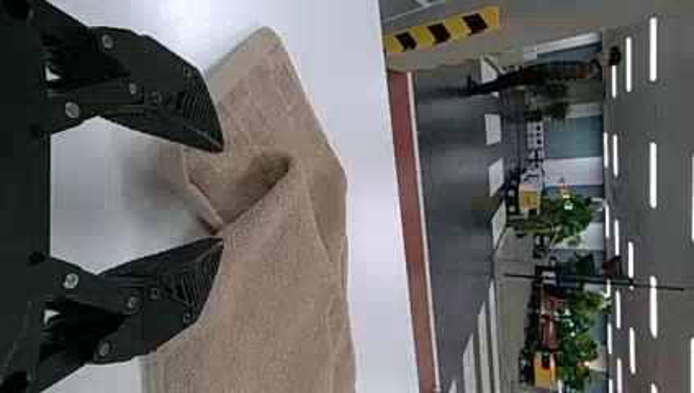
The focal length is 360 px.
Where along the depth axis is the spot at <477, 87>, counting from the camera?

502.6 cm

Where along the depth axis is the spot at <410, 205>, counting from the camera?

295.3 cm

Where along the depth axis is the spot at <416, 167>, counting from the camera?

309.6 cm

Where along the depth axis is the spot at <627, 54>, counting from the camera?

825.0 cm

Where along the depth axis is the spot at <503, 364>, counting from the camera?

648.7 cm

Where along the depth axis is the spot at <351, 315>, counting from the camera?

42.0 cm

